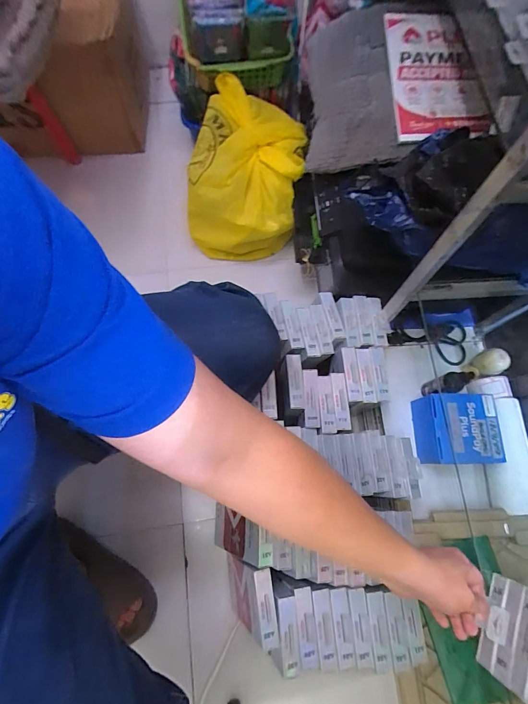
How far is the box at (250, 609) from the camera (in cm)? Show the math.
Edges: (227, 554), (268, 652)
Physical span ≈ 18.2 cm
Span in the image = sqrt((268 - 227)^2 + (652 - 554)^2) = 106 px
Focal length ≈ 350 px
Depth = focal length * physical span / span in the image = 350 * 18.2 / 106 = 60.1 cm
